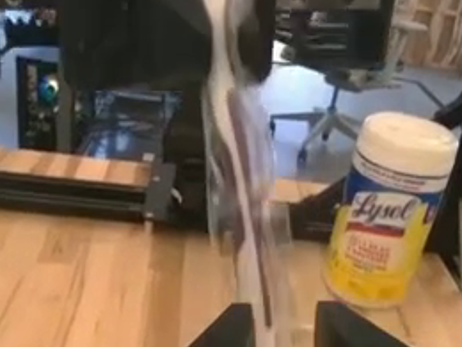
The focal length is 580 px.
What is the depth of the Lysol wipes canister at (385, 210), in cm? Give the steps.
Actual size ≈ 10.0 cm
Opposite edges: (345, 197), (431, 226)
Size in pixels = √((431 - 345)² + (226 - 197)²) = 91 px
Distance = focal length × actual size / size in pixels = 580 × 10.0 / 91 = 63.7 cm
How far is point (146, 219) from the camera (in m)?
0.786
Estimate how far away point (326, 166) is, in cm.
318.2
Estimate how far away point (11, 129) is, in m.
2.999
